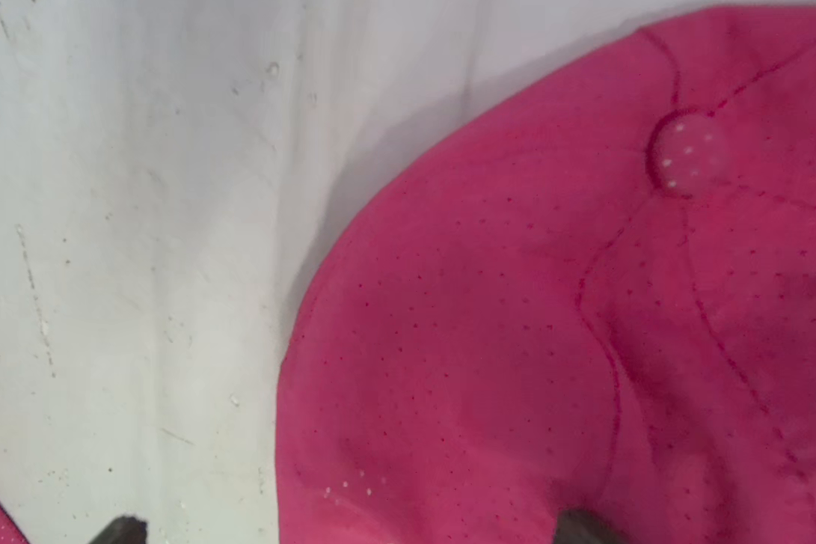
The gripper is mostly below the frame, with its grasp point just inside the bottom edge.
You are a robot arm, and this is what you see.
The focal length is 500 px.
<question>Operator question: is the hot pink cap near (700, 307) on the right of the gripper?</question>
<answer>yes</answer>
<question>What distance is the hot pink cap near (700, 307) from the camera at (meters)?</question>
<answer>It's about 0.107 m away.</answer>
